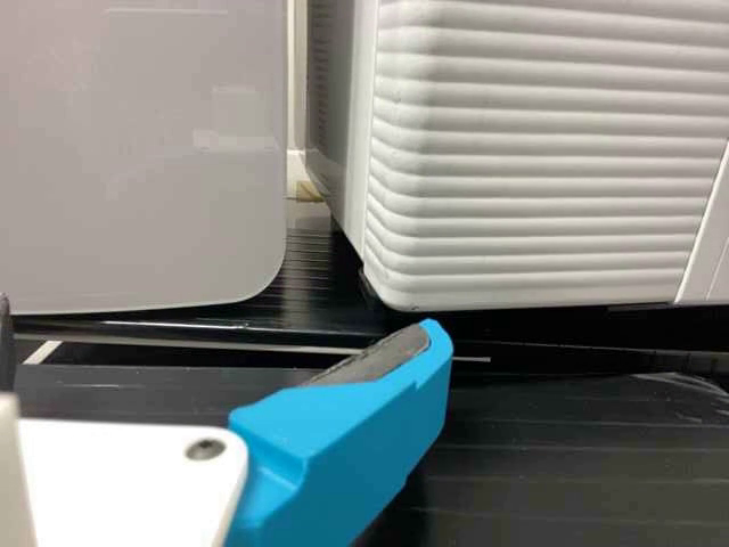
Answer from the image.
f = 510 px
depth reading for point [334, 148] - 346 mm.
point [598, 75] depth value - 212 mm.
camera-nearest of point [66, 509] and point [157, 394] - Point [66, 509].
